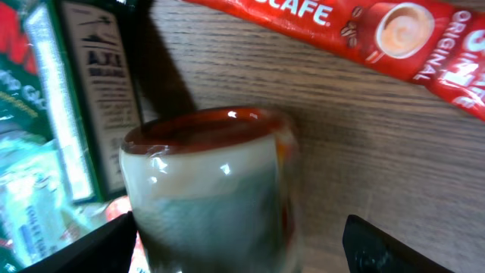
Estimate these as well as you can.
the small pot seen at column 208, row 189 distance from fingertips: 3 centimeters
